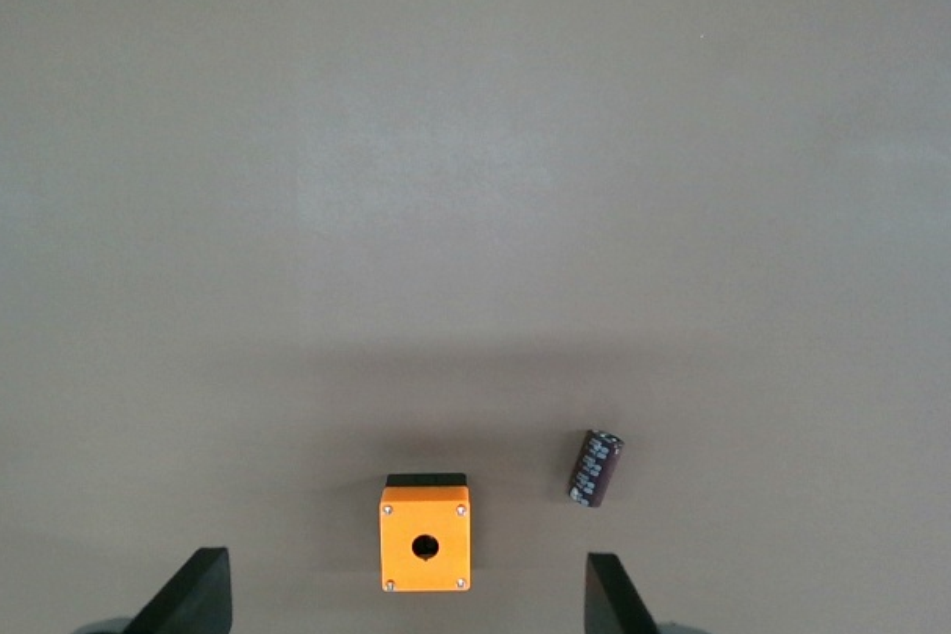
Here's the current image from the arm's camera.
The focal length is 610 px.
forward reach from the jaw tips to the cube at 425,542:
33.1 centimetres
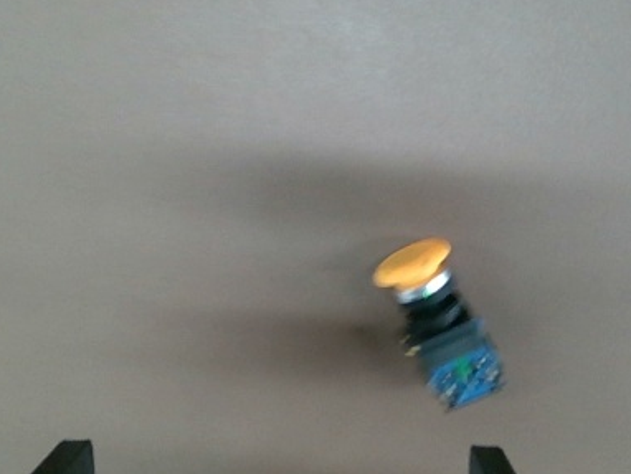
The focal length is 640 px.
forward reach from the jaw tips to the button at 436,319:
14.6 centimetres
